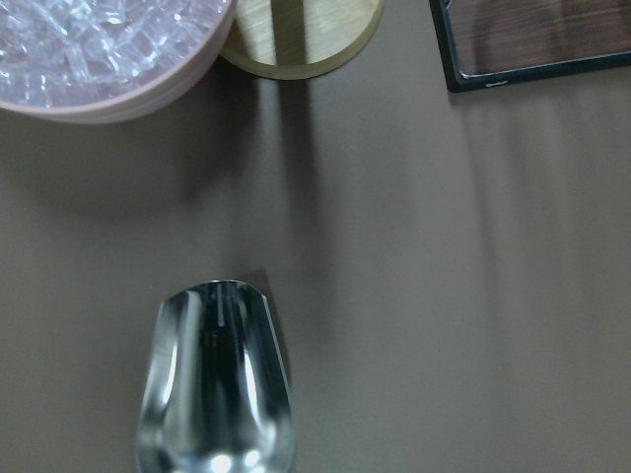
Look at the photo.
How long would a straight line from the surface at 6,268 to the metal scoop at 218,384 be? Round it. 0.17 m
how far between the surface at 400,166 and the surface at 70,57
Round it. 0.23 m
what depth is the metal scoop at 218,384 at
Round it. 0.30 m
